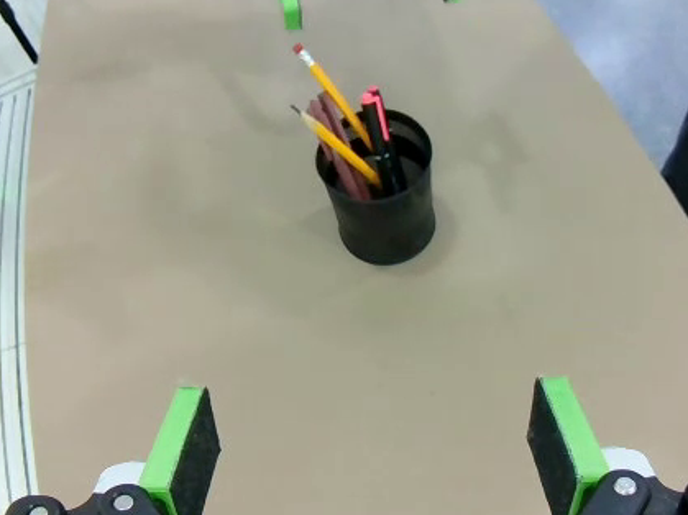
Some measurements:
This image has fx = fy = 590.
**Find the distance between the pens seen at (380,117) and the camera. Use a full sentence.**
From the lens, the pens seen at (380,117) is about 16.4 in away.

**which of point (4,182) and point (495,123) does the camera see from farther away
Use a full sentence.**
From the camera's viewpoint, the farther of point (4,182) and point (495,123) is point (4,182).

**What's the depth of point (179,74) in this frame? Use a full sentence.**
Seen from the camera, point (179,74) lies at a depth of 24.8 in.

